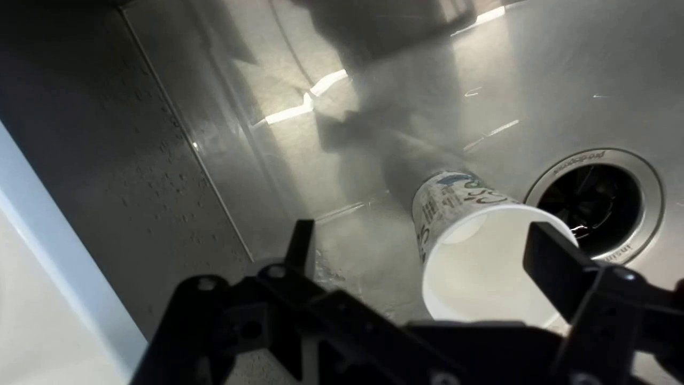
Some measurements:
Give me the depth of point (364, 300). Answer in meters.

The depth is 0.347 meters.

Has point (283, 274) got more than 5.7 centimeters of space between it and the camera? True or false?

true

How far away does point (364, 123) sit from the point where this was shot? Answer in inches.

I'd estimate 11.7 inches.

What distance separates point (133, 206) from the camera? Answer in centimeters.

I'd estimate 21.6 centimeters.

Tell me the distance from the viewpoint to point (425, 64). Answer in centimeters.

Approximately 28.2 centimeters.

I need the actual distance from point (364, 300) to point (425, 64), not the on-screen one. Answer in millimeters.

That's roughly 202 millimeters.

